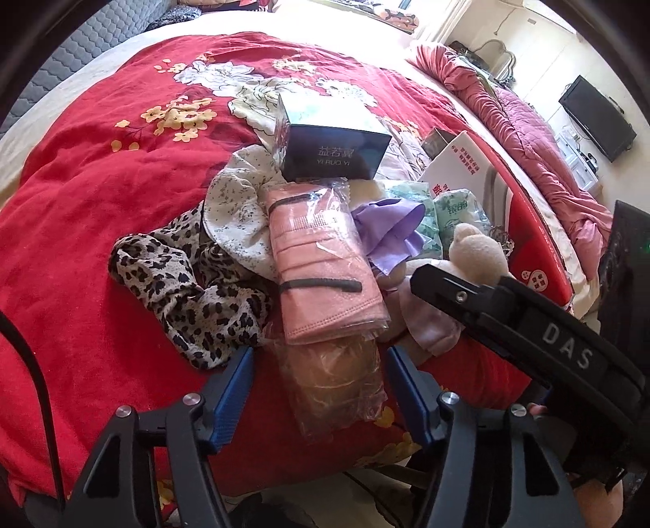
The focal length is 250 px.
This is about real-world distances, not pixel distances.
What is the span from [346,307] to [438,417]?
2.14 inches

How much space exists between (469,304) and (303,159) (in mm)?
137

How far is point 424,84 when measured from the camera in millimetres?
594

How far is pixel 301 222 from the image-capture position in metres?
0.121

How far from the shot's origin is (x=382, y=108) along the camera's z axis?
327 millimetres

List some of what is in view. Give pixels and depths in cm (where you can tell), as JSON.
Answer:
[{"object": "purple cloth", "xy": [390, 232], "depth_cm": 12.5}, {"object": "clear bag", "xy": [321, 276]}, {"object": "dark box", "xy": [329, 142], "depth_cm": 15.0}, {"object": "leopard-print cloth", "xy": [191, 301], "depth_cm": 10.9}, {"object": "red floral bedspread", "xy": [81, 211]}, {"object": "white speckled cloth", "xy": [240, 215], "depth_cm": 13.9}]

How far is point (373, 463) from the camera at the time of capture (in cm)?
14.9

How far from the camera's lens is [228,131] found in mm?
200

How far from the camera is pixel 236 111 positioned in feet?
0.686

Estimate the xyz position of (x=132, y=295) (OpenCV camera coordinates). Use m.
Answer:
(-0.111, 0.006, 0.115)

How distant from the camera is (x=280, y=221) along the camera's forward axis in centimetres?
12.2

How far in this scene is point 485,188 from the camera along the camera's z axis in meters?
0.166

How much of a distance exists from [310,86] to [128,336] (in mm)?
395

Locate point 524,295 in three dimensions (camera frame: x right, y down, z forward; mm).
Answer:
(72, 4, 68)

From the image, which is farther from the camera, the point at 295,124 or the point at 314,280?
the point at 295,124

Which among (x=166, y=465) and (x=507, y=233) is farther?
(x=507, y=233)

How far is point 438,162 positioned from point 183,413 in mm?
268

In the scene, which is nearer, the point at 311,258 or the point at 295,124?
the point at 311,258
